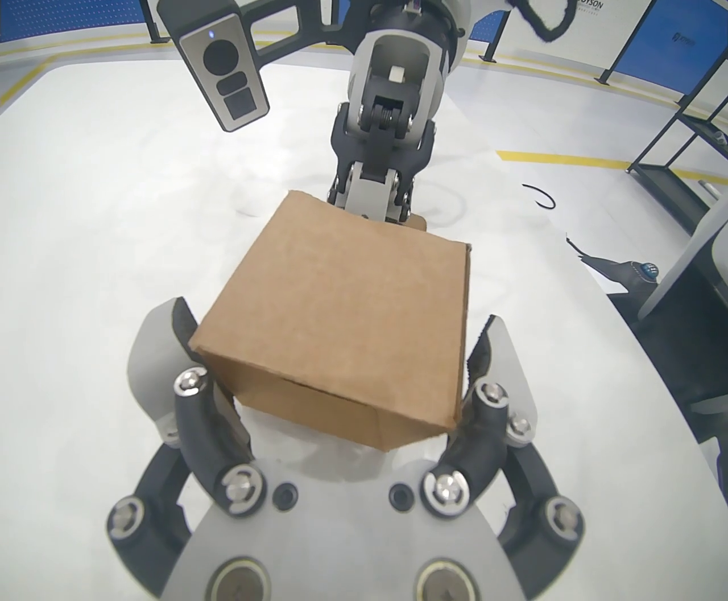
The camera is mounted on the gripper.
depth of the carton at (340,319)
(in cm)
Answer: 8.7 cm
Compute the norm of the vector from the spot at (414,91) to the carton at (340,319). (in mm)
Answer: 108 mm
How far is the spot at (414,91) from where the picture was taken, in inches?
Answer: 4.6 in
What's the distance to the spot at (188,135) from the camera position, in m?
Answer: 0.269 m
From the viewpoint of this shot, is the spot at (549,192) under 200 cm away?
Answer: yes
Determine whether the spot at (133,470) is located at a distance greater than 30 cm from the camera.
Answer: no
